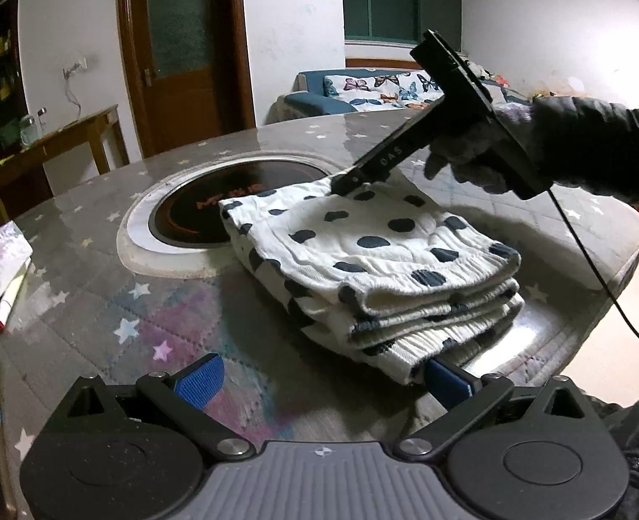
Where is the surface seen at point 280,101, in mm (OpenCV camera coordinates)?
(-280, -1144, 2042)

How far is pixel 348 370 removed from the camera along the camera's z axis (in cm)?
17.1

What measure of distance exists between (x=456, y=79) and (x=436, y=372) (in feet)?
0.71

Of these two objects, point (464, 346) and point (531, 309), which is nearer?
point (464, 346)

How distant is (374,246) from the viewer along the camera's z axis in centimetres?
20.0

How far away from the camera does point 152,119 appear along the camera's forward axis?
6.532 ft

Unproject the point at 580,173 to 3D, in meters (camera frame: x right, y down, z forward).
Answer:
(0.249, -0.089, 0.215)

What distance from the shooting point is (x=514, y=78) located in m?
2.53

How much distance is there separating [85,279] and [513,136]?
0.43 meters

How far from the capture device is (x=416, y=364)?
0.13 m

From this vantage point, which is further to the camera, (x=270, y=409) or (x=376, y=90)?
(x=376, y=90)

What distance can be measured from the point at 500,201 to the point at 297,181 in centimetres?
25.8

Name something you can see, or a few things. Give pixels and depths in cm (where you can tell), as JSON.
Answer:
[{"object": "brown wooden door", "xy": [184, 61], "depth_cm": 187.8}, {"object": "butterfly-print cover", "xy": [386, 88], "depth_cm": 214.2}, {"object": "star-printed quilted cover", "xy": [113, 322], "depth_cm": 20.7}, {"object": "white tissue pack", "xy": [6, 259]}]

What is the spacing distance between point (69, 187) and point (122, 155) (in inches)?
19.60

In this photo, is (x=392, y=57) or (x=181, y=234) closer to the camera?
(x=181, y=234)

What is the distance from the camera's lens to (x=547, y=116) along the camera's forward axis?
211 mm

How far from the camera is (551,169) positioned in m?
0.23

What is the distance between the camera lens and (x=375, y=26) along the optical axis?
2.62 metres
